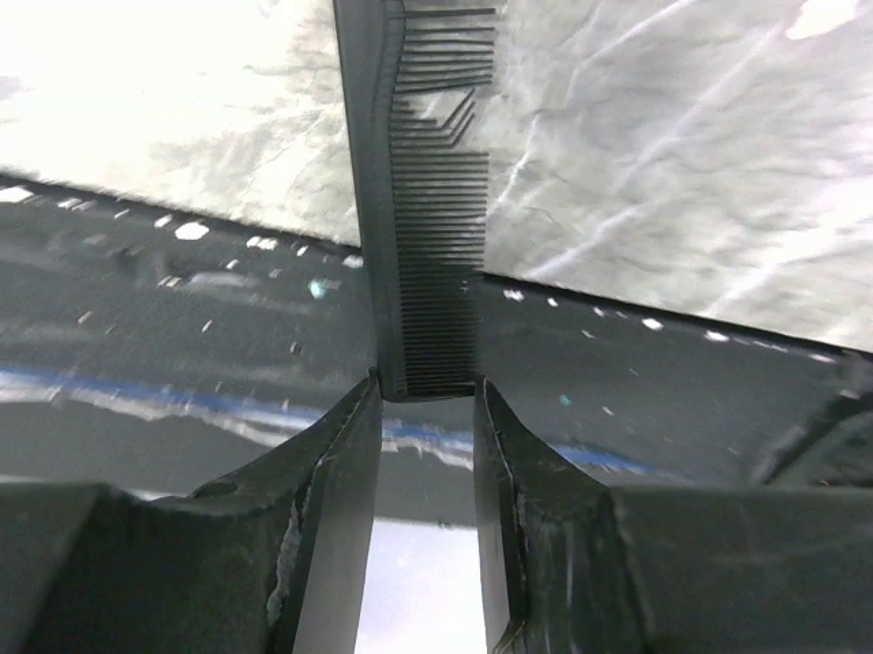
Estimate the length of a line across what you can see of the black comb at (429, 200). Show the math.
Actual size ≈ 2.9 cm
Opposite edges: (356, 200), (486, 200)
Size in the image = 486 − 356 = 130 px
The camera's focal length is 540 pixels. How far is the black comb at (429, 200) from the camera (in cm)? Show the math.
Distance from the camera = focal length × actual size ÷ size in the image = 540 × 2.9 ÷ 130 = 12.0 cm
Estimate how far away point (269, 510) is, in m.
0.060
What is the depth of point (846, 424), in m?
0.177
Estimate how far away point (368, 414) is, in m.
0.112
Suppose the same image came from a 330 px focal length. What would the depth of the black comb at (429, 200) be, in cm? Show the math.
Distance from the camera = focal length × actual size ÷ size in the image = 330 × 2.9 ÷ 130 = 7.4 cm
